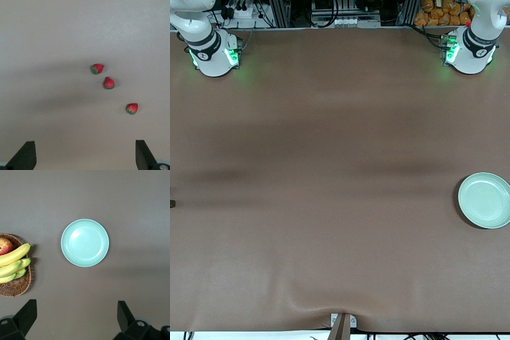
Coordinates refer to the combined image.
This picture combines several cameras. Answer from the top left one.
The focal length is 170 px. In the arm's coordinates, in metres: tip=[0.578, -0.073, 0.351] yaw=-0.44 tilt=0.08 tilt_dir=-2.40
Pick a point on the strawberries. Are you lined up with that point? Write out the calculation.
Strawberries: at (132, 108)
Spot straight below the gripper: (96, 78)
Error right in the image ≈ 0.109 m
Error up in the image ≈ -0.089 m
Image right, in the arm's axes = (cos(yaw), sin(yaw)) = (cos(-0.44), sin(-0.44)) = (0.905, -0.426)
Image up, in the arm's axes = (-sin(yaw), cos(yaw)) = (0.426, 0.905)
Move = error right × image right + error up × image up = 0.109 × (0.905, -0.426) + (-0.089) × (0.426, 0.905) = (0.061, -0.127) m
Goal = tip + move = (0.578, -0.073) + (0.061, -0.127) = (0.639, -0.200) m
Length of the move = √(0.061² + (-0.127)²) = 0.141 m
Lined up (within 0.02 m)? 0.141 ≥ 0.02, so no
